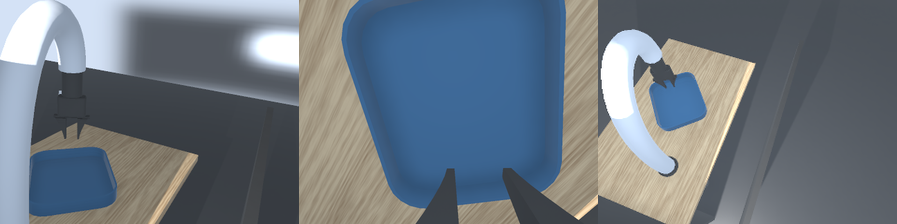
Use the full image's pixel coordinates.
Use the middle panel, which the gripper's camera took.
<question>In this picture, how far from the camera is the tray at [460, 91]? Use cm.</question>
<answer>Its depth is about 24.7 cm.</answer>
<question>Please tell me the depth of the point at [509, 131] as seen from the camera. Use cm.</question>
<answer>Around 26.3 cm.</answer>
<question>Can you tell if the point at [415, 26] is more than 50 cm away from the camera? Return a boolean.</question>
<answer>False</answer>
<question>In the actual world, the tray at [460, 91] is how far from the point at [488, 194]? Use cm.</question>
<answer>Looks like 16.5 cm.</answer>
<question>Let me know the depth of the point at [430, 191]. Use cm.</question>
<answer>Looks like 29.7 cm.</answer>
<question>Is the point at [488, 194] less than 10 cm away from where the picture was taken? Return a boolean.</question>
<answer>False</answer>
